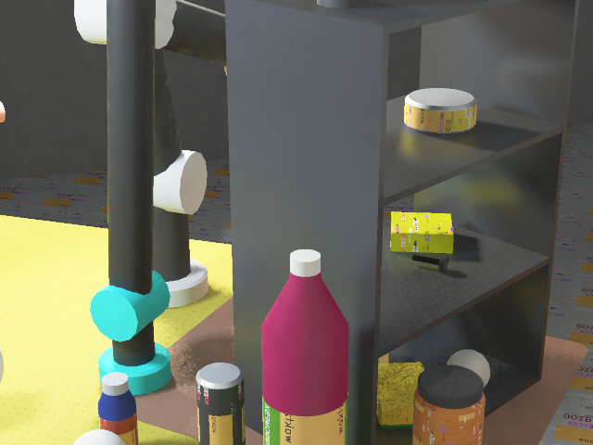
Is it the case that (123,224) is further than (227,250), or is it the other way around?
(227,250)

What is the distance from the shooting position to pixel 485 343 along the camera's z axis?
4.799 feet

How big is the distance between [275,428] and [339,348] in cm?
11.1

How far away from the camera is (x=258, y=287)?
4.023 ft

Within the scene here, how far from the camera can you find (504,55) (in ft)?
4.30

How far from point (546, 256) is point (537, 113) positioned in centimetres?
18.3

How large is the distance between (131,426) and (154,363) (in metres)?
0.17

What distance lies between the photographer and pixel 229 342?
4.971 ft

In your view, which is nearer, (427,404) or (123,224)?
(427,404)

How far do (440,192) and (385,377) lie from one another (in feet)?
0.87

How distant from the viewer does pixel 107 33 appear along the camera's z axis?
1220 mm

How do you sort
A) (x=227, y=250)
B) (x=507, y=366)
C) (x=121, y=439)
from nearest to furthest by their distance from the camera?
(x=121, y=439) < (x=507, y=366) < (x=227, y=250)

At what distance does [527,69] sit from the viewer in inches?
50.86

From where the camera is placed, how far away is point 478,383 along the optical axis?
3.705 feet

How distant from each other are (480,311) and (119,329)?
0.48m

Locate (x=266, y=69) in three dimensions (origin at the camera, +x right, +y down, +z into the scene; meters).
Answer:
(-0.031, -0.160, 1.114)

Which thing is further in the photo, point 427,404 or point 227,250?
point 227,250

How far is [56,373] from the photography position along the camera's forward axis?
1439mm

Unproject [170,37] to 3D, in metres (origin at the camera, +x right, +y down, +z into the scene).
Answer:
(-0.171, -0.250, 1.440)

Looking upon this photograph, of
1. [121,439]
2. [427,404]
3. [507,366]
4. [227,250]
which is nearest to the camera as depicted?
[427,404]

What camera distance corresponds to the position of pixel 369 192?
1.06m

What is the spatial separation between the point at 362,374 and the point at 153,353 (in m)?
0.37

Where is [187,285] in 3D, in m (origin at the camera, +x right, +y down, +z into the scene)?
(-0.164, 0.094, 1.608)
